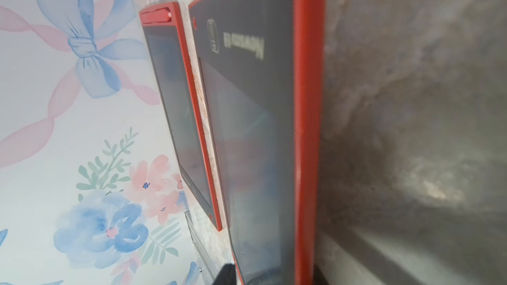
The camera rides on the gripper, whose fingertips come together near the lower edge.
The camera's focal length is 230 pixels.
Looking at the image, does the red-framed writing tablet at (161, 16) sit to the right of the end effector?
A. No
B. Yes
A. No
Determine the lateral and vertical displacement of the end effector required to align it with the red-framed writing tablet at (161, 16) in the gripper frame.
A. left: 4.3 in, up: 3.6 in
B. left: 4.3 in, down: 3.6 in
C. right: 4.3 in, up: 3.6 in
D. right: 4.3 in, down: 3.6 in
A. left: 4.3 in, up: 3.6 in
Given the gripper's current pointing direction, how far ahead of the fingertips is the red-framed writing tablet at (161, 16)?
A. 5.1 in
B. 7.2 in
B. 7.2 in
